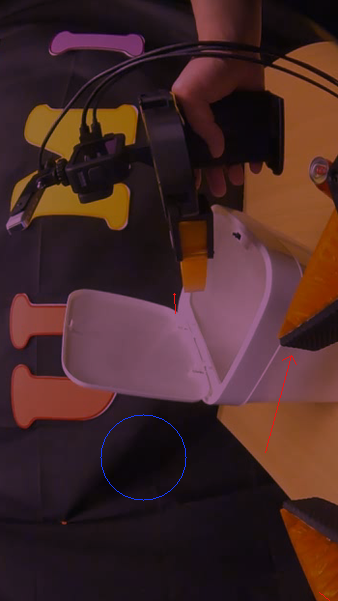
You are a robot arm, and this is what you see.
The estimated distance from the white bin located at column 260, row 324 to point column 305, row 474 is 16.1 in.
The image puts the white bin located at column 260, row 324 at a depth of 10.9 in.
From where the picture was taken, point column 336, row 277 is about 3.9 in away.
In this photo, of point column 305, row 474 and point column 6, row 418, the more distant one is point column 6, row 418.
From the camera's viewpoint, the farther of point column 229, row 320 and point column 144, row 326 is point column 229, row 320.
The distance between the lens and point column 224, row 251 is 17.6 in.
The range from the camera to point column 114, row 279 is 26.7 in.
